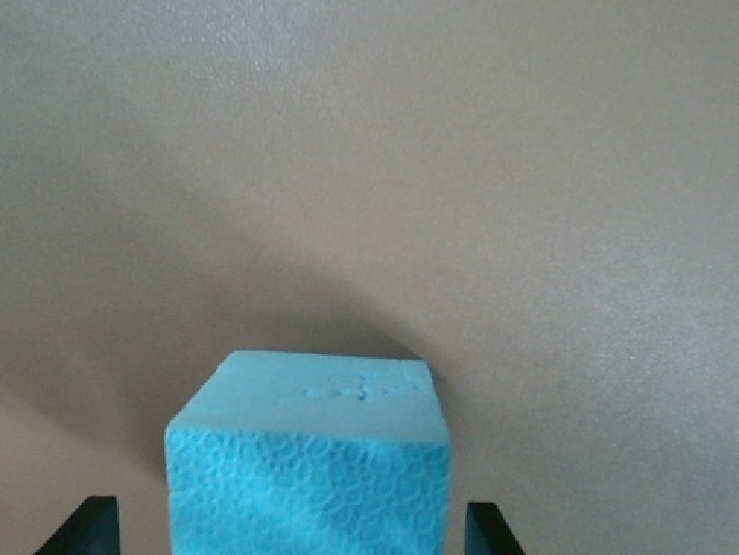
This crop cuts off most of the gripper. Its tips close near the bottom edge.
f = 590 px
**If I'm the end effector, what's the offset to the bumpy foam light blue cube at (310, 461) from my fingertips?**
0.7 cm to the right, 3.5 cm up and 4.2 cm back

